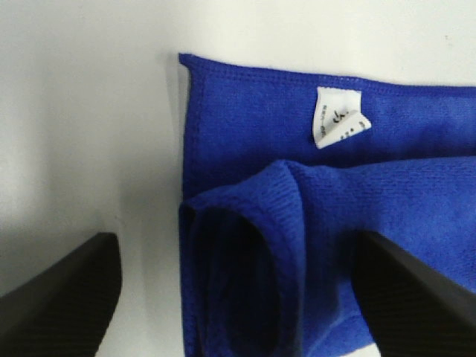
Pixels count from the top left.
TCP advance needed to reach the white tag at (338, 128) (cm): 2.8
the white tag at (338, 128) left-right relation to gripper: right
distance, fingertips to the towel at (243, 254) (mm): 9
